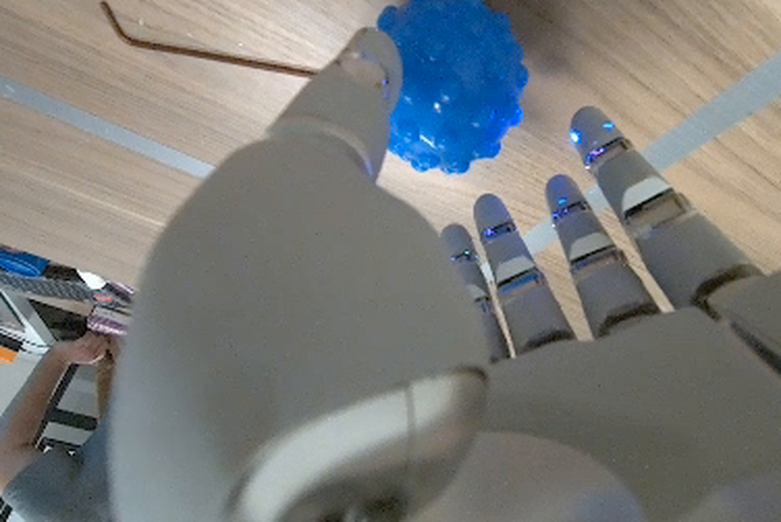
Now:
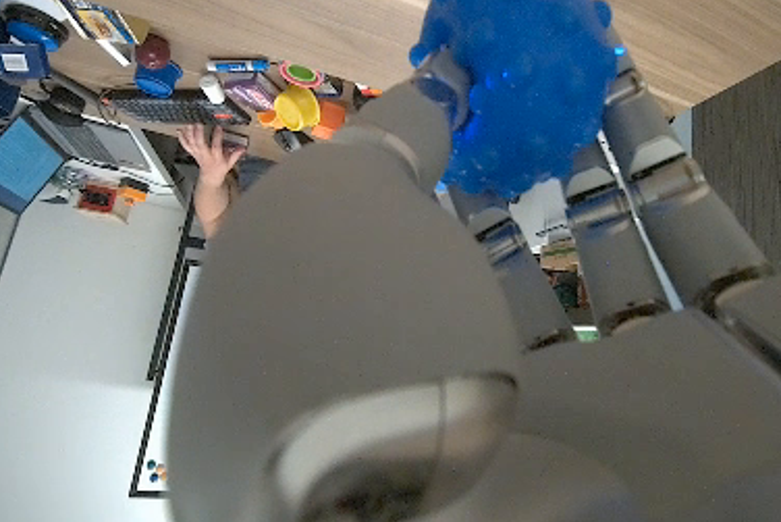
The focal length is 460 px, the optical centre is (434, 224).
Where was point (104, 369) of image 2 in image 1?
out of view
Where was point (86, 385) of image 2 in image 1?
out of view
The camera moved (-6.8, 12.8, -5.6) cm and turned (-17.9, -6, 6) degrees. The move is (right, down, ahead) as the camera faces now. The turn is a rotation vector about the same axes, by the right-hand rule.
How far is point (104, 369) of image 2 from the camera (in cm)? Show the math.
In image 1: out of view, so can't triangulate
Estimated depth ≈ 187.8 cm
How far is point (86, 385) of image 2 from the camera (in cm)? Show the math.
In image 1: out of view, so can't triangulate
Estimated depth ≈ 185.2 cm
